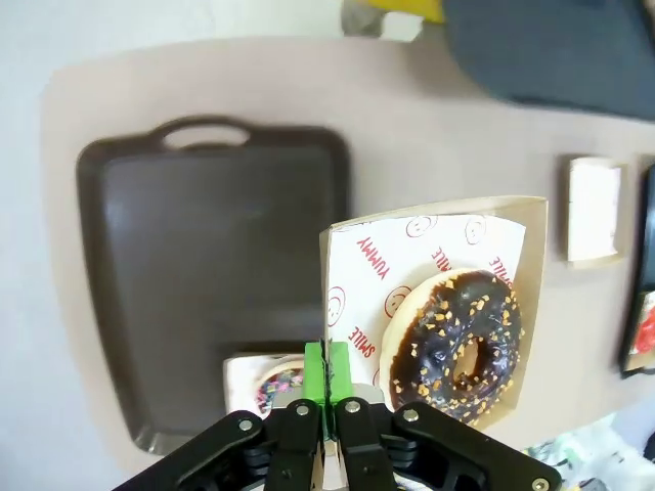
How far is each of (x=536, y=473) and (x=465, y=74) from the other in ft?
1.326

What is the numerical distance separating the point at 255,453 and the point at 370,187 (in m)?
0.320

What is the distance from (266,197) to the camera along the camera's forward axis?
0.369 m

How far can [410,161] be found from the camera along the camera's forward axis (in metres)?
0.378

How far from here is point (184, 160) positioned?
1.149ft

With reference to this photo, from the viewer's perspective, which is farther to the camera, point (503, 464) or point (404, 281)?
point (404, 281)

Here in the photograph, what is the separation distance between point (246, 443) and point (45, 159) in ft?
1.362

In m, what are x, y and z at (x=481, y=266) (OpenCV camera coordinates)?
(0.071, 0.007, 0.159)

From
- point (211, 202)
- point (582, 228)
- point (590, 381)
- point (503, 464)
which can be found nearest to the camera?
point (503, 464)

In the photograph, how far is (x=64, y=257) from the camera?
35.4cm

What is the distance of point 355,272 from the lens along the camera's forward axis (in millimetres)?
138

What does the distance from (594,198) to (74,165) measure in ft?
2.149

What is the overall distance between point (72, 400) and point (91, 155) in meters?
0.325

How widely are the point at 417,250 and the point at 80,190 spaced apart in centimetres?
34.6

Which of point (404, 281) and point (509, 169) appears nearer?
point (404, 281)

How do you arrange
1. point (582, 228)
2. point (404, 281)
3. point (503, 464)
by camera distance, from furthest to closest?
1. point (582, 228)
2. point (404, 281)
3. point (503, 464)

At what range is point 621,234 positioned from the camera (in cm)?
43.5

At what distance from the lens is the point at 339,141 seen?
350 mm

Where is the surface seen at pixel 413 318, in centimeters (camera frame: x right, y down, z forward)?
(3.4, 2.7, 14.2)

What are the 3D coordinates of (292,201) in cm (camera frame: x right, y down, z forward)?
(-3.5, -5.0, 37.2)

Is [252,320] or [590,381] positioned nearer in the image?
[252,320]

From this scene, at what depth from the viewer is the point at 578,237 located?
42.5cm

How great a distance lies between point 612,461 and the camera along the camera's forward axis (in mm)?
566
